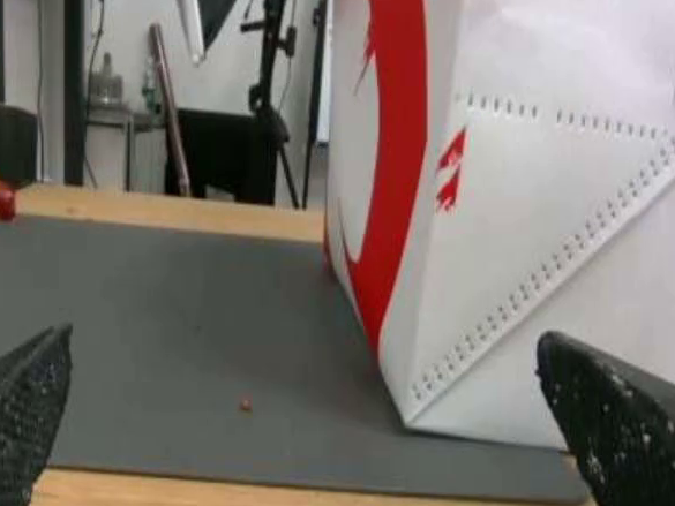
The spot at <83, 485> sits 5.2 in from the camera.
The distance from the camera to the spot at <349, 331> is 11.2 in.
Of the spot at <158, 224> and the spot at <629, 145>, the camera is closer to the spot at <629, 145>.
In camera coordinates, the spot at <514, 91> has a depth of 7.2 in.
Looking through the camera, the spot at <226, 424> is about 6.9 in away.
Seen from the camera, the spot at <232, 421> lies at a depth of 7.1 in.
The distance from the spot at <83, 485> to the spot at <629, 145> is 7.1 in.
